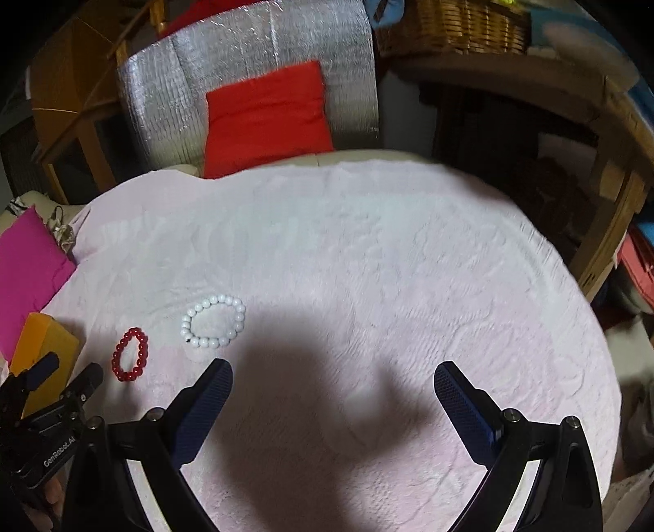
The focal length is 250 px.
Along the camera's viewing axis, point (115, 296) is twenty-seven centimetres out.
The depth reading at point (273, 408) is sixteen centimetres.
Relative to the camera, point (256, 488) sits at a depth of twelve centimetres.
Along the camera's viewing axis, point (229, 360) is nineteen centimetres out.
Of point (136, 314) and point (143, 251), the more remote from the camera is point (143, 251).
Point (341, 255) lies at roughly twenty-six centimetres from the camera.
